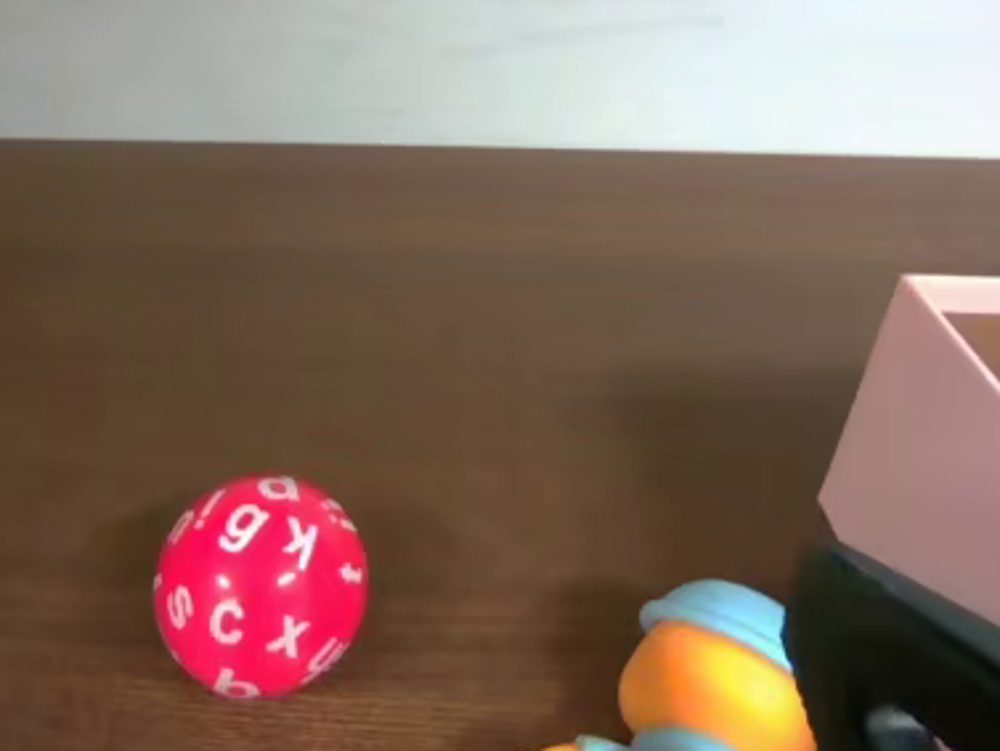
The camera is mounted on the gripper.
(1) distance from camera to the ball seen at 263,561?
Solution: It's about 239 millimetres away.
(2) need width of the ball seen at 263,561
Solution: It's about 61 millimetres across.
